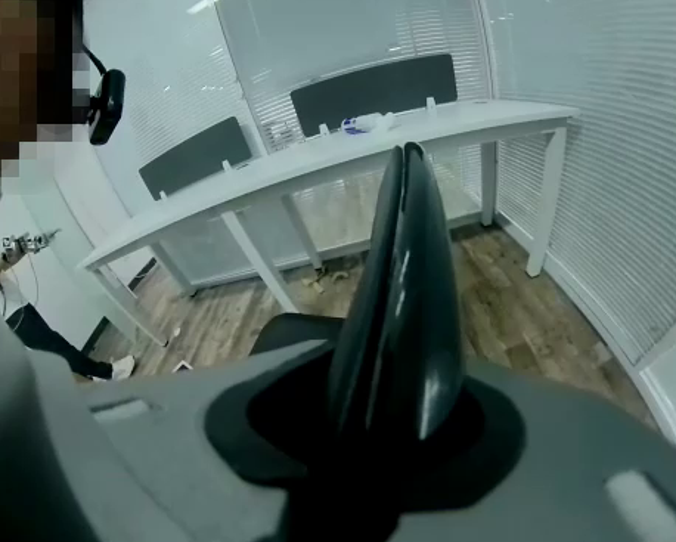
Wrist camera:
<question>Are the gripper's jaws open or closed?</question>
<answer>Closed, or nearly so.</answer>
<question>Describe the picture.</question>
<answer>A wrist or gripper camera looks past dark gripper jaws at white desks with dark panels, in a room with a wood-look floor and blinds behind glass walls.</answer>
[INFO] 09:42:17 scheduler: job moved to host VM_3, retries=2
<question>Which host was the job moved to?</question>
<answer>The job was moved to host VM_3.</answer>
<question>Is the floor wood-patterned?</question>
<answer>Yes, the floor has a wood-grain pattern.</answer>
<question>Looking at this photo, what's the depth of the spot at column 551, row 239, in inches? Leave out the unit.</question>
<answer>28.9</answer>
